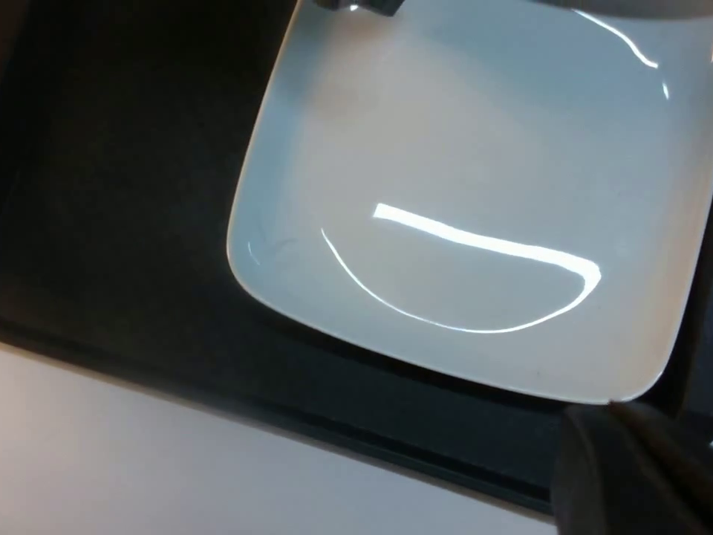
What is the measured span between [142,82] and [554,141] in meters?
0.232

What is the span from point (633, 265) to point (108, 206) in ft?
0.936

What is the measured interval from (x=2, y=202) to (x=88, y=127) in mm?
63

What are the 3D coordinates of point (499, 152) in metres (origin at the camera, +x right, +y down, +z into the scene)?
(0.078, -0.063, 0.368)

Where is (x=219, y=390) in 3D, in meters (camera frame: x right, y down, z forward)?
(-0.073, 0.065, 0.357)

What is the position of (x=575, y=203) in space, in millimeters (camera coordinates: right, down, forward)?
(117, -34, 361)

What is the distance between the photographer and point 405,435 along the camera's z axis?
347mm

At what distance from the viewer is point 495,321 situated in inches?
13.84

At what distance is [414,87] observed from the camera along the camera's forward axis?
0.377 metres

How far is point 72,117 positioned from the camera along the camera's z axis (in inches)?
15.17

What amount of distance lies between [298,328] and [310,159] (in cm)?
9.3

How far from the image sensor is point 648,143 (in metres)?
0.364

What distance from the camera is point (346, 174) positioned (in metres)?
0.370

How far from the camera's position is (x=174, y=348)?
36.2cm

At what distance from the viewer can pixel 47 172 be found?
38.1cm

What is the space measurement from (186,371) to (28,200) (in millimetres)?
132

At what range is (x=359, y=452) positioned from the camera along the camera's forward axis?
34.7 centimetres

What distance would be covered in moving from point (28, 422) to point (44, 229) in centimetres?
10.5
